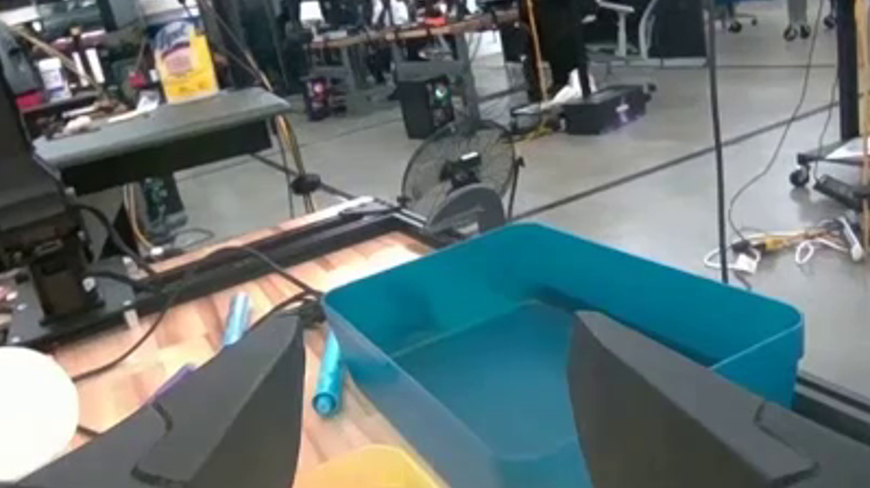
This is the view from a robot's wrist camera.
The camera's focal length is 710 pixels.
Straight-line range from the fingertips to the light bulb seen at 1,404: 24.7 centimetres.
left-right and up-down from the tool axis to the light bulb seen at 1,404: Left 16.3 centimetres; down 11.3 centimetres.
